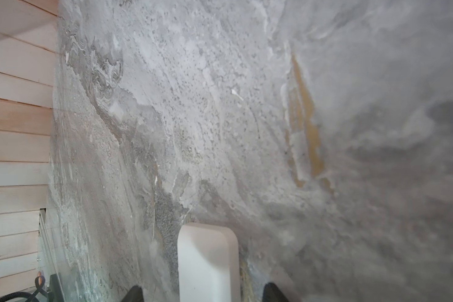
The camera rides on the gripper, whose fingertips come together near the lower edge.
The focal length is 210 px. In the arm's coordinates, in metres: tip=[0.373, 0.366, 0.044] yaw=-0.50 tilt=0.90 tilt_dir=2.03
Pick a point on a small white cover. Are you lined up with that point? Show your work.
Small white cover: pixel (206, 273)
Going straight down, the gripper lands at: (222, 283)
Gap right in the picture: about -0.009 m
Gap up in the picture: about 0.003 m
Picture right, in the arm's axes = (cos(yaw), sin(yaw)) = (cos(-0.50), sin(-0.50)) = (0.878, -0.479)
Picture up, in the arm's axes = (-sin(yaw), cos(yaw)) = (0.479, 0.878)
Move = gap right * picture right + gap up * picture up = -0.009 * (0.878, -0.479) + 0.003 * (0.479, 0.878) = (-0.006, 0.007) m
Target = tip + move = (0.373, 0.366) + (-0.006, 0.007) = (0.367, 0.373) m
Length of the move = sqrt((-0.006)^2 + 0.007^2) = 0.009 m
Lined up (within 0.02 m)? 0.009 < 0.02, so yes
